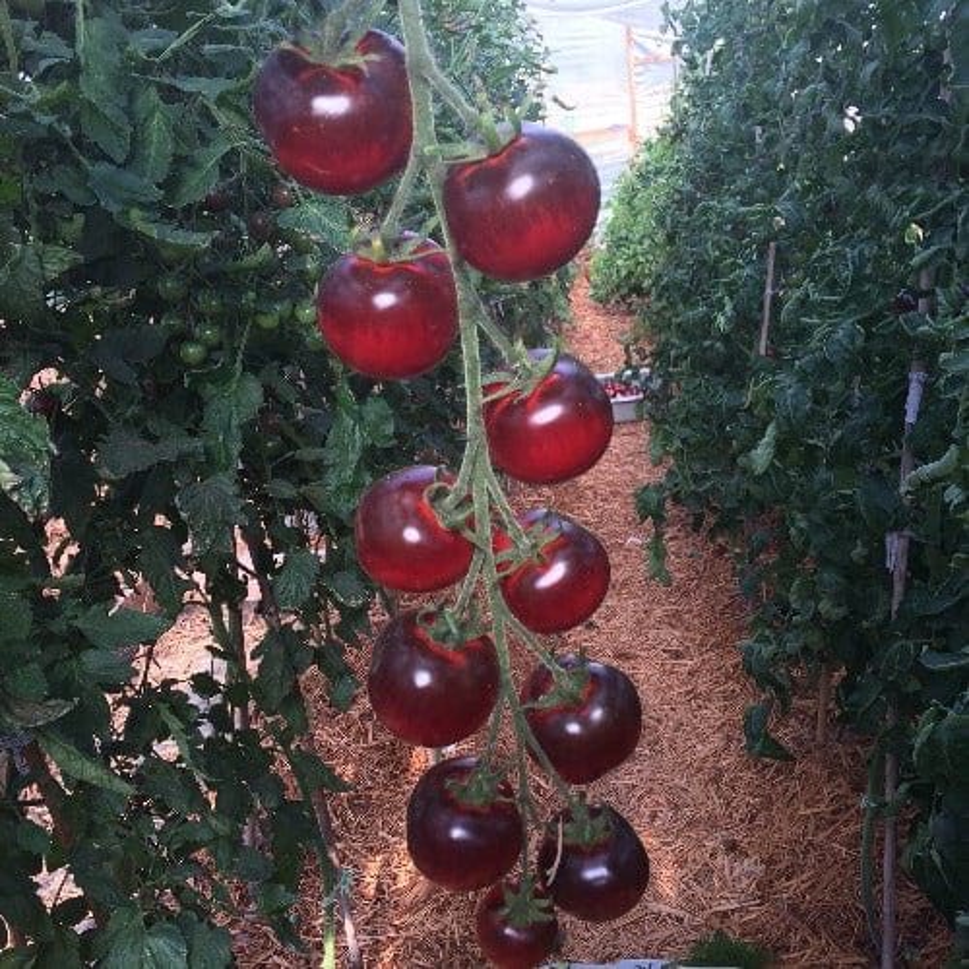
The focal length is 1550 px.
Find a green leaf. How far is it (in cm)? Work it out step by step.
Location: (105, 86)
Opposite edges: (99, 16), (115, 161)
Apparent size = √((115 − 99)² + (161 − 16)²) = 146 px
Real size ≈ 6.9 cm
Depth = focal length × real size ÷ apparent size = 1550 × 6.9 ÷ 146 = 73.3 cm
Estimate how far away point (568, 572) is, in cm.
49.1
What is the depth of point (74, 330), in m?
0.78
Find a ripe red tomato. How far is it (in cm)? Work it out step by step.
Location: (336, 115)
Opposite edges: (252, 103), (411, 126)
Apparent size = √((411 − 252)² + (126 − 103)²) = 161 px
Real size ≈ 4.7 cm
Depth = focal length × real size ÷ apparent size = 1550 × 4.7 ÷ 161 = 45.2 cm
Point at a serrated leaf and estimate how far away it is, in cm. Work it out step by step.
Location: (140, 452)
Opposite edges: (97, 456), (200, 446)
Apparent size = √((200 − 97)² + (456 − 446)²) = 103 px
Real size ≈ 5.2 cm
Depth = focal length × real size ÷ apparent size = 1550 × 5.2 ÷ 103 = 78.3 cm
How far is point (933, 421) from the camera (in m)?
0.96
